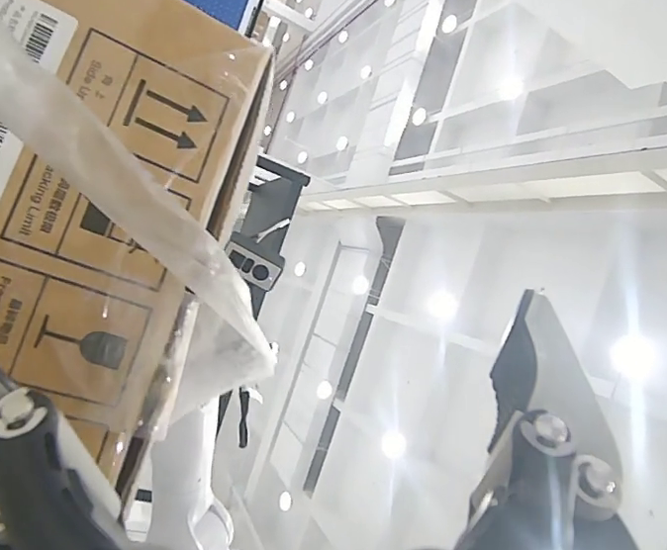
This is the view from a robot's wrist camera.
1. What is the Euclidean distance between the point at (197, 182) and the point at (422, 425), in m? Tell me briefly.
Just about 5.05m.
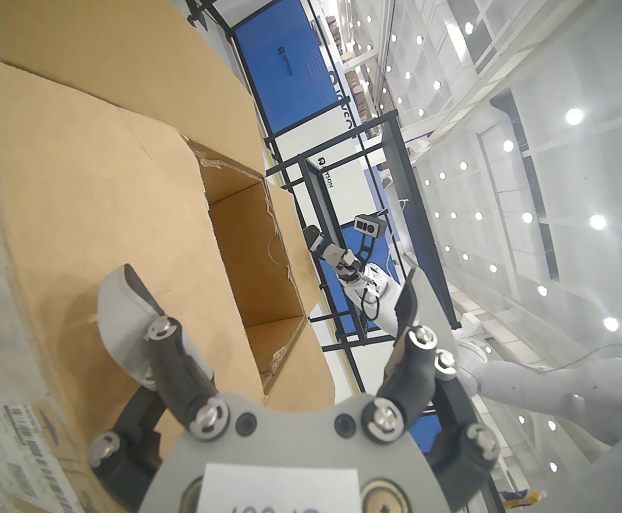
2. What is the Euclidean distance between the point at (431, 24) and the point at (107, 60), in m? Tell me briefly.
Just about 5.71m.
